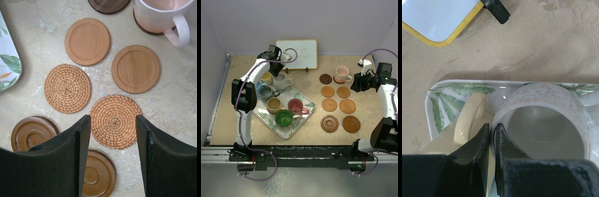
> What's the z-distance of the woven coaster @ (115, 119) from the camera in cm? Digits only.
31.2
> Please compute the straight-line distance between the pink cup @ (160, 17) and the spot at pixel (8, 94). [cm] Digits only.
33.6
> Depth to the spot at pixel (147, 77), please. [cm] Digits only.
29.3
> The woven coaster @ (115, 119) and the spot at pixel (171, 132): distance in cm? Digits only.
11.0
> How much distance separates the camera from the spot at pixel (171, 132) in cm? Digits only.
29.4
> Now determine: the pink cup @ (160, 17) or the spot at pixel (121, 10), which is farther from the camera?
spot at pixel (121, 10)
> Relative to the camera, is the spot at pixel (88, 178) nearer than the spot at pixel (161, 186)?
no
